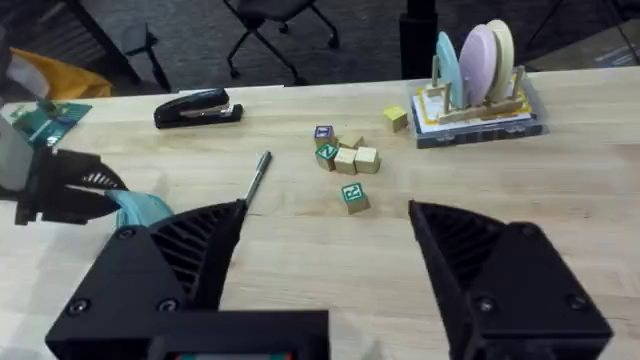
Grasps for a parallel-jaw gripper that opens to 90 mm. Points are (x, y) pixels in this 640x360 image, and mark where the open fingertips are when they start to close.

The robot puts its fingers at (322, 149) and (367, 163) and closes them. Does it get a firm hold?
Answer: No

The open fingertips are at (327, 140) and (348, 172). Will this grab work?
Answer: No

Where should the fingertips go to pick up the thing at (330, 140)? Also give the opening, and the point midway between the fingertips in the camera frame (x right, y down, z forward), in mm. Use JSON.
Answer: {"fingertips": [[314, 166], [338, 134]], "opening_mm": 80, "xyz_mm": [5, -42, 620]}

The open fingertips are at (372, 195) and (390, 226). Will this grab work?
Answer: No

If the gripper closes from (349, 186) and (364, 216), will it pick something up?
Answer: Yes

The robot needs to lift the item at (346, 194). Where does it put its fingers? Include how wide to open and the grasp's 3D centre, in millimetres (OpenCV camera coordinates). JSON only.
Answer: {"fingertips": [[338, 206], [372, 195]], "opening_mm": 54, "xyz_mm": [47, 40, 544]}

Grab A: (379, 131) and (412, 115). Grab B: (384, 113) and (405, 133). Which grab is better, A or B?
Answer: B

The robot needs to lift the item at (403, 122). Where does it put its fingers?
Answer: [[382, 118], [408, 129]]

